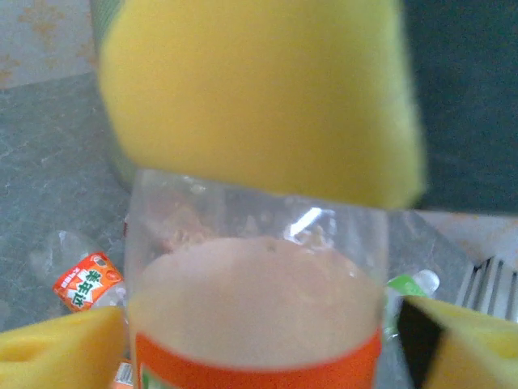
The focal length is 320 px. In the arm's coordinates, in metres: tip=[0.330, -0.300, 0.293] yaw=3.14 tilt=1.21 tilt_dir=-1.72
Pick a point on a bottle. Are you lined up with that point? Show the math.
Bottle: at (70, 265)
Where the gripper would land if lowered vertically: (259, 313)
Gap right in the picture ≈ -0.106 m
Gap up in the picture ≈ 0.112 m
Picture right, in the arm's axes = (cos(yaw), sin(yaw)) = (cos(3.14), sin(3.14)) = (-1.000, 0.002)
Picture up, in the arm's axes = (-sin(yaw), cos(yaw)) = (-0.002, -1.000)
Move = gap right × picture right + gap up × picture up = -0.106 × (-1.000, 0.002) + 0.112 × (-0.002, -1.000) = (0.106, -0.112) m
Goal = tip + move = (0.330, -0.300) + (0.106, -0.112) = (0.436, -0.412) m
Length of the move = √(0.106² + (-0.112)²) = 0.154 m
Lined up (within 0.02 m)? 0.154 ≥ 0.02, so no
